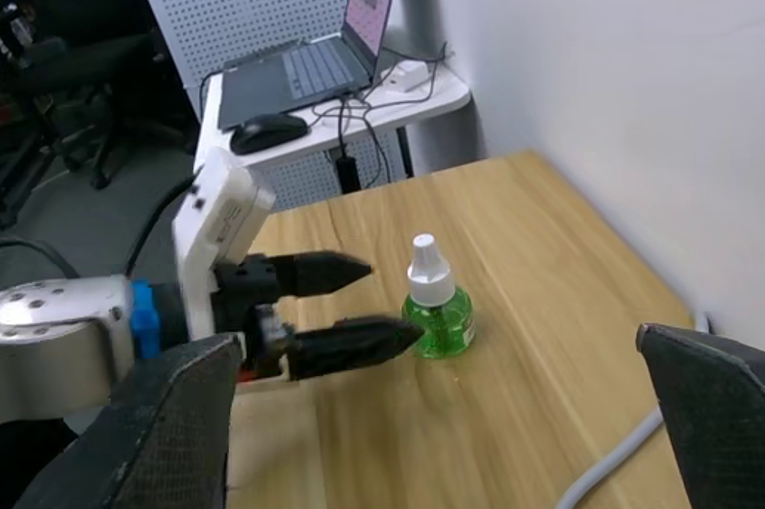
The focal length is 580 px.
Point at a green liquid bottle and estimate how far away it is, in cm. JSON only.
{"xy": [439, 306], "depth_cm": 35.4}
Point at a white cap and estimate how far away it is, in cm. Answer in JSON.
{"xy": [429, 273], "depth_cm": 34.8}
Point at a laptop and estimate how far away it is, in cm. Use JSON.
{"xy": [297, 77], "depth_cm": 94.8}
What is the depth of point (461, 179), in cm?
54.5
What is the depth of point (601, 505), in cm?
26.2
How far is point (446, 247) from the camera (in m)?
0.452
